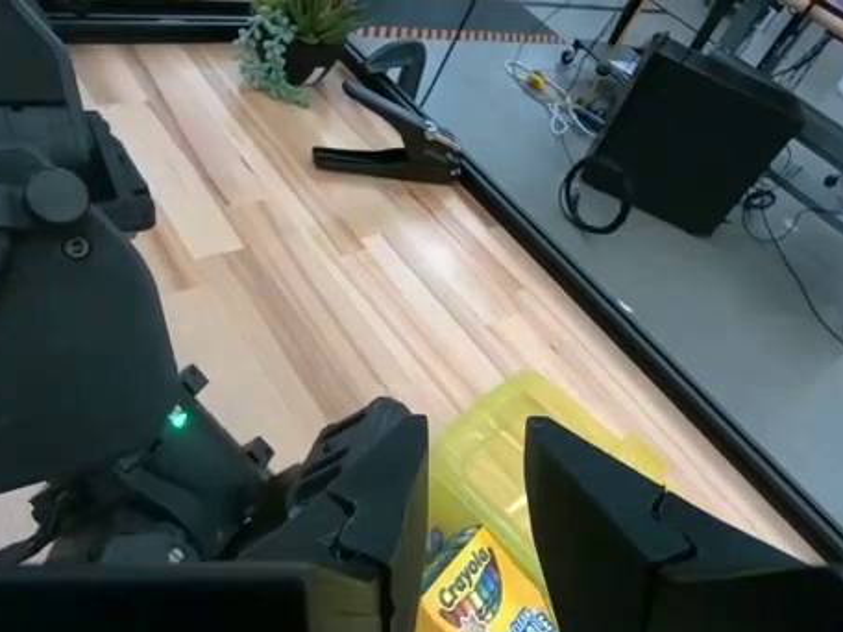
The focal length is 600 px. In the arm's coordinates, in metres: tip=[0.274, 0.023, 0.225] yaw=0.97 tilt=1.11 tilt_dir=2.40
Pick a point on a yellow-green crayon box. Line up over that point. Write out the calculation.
Yellow-green crayon box: pixel (487, 625)
Spot straight below the gripper: below the image
Gap right in the image: about 0.082 m
Gap up in the image: about 0.036 m
Image right, in the arm's axes = (cos(yaw), sin(yaw)) = (cos(0.97), sin(0.97)) = (0.565, 0.825)
Image up, in the arm's axes = (-sin(yaw), cos(yaw)) = (-0.825, 0.565)
Move = gap right * image right + gap up * image up = 0.082 * (0.565, 0.825) + 0.036 * (-0.825, 0.565) = (0.017, 0.088) m
Goal = tip + move = (0.274, 0.023) + (0.017, 0.088) = (0.291, 0.111) m
Distance to move = sqrt(0.017^2 + 0.088^2) = 0.090 m
Lined up before the move (within 0.02 m)? 0.090 >= 0.02, so no
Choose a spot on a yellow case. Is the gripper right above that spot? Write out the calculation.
Yellow case: pixel (477, 477)
Spot straight below the gripper: below the image
Gap right in the image: about 0.092 m
Gap up in the image: about 0.136 m
Image right, in the arm's axes = (cos(yaw), sin(yaw)) = (cos(0.97), sin(0.97)) = (0.565, 0.825)
Image up, in the arm's axes = (-sin(yaw), cos(yaw)) = (-0.825, 0.565)
Move = gap right * image right + gap up * image up = 0.092 * (0.565, 0.825) + 0.136 * (-0.825, 0.565) = (-0.060, 0.153) m
Goal = tip + move = (0.274, 0.023) + (-0.060, 0.153) = (0.214, 0.176) m
Distance to move = sqrt((-0.060)^2 + 0.153^2) = 0.164 m
Lined up (within 0.02 m)? 0.164 >= 0.02, so no
